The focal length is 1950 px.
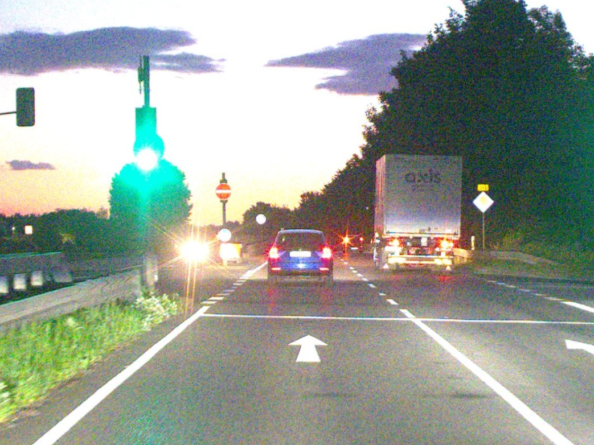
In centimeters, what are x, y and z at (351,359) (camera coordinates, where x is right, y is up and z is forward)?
(61, -152, 2166)

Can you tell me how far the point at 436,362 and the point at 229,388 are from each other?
428 centimetres

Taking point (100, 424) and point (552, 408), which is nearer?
point (100, 424)

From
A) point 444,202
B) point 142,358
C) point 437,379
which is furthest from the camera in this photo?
point 444,202

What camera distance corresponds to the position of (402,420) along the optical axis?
50.1ft

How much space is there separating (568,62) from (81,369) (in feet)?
197

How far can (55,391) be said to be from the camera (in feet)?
53.9

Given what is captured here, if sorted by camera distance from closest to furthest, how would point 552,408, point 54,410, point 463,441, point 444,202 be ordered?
1. point 463,441
2. point 54,410
3. point 552,408
4. point 444,202

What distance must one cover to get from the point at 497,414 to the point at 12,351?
4217mm

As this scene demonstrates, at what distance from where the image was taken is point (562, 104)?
241 ft

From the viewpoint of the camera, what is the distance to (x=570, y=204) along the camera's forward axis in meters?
74.0

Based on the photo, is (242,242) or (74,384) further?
(242,242)

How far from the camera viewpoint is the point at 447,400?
16.8 meters

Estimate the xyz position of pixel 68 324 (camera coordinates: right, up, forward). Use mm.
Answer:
(-2431, -1077, 20767)

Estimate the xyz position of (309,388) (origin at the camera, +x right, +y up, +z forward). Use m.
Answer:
(0.12, -1.51, 17.80)

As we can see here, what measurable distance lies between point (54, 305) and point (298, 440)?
730 centimetres

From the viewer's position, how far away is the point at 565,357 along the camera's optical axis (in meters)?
22.8

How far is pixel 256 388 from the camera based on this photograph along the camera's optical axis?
57.9ft

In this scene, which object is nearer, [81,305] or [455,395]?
[455,395]

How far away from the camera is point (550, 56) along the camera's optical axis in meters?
75.6

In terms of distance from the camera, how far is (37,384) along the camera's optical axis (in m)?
15.7

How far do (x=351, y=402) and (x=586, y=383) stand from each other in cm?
339

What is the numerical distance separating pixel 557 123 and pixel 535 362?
175ft
